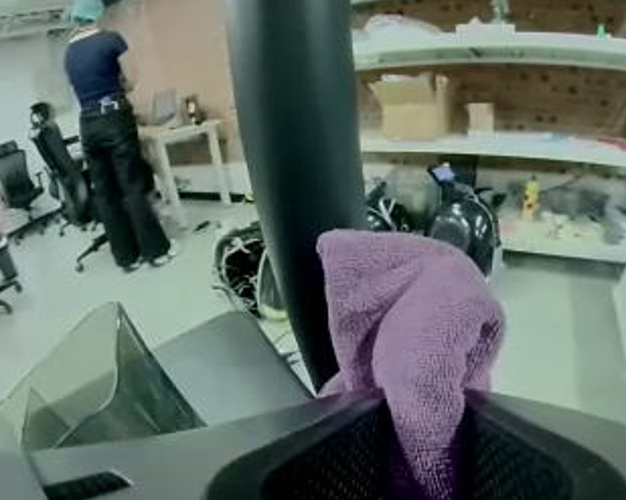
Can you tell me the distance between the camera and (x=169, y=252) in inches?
85.05

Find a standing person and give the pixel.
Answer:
(114, 154)

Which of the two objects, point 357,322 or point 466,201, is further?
point 466,201

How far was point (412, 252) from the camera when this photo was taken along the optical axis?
0.367ft

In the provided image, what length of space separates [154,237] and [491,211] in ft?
6.561

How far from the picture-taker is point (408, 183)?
138.6cm

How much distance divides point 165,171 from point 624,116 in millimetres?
3147

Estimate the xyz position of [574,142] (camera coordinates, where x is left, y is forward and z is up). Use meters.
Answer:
(-1.030, 0.901, 0.459)

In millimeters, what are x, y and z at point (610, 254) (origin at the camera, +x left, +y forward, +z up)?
(-1237, 892, -26)

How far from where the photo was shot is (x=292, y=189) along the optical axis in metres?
0.127

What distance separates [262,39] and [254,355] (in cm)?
21.2

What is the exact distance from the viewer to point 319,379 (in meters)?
0.185

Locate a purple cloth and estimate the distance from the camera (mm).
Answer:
(406, 409), 88 mm

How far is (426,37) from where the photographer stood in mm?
1002

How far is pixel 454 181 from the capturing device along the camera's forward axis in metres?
1.107

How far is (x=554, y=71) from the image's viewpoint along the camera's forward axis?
117.0 centimetres

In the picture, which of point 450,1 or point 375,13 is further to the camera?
point 375,13

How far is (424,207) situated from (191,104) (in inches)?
94.27

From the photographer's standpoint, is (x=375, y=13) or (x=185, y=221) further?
(x=185, y=221)
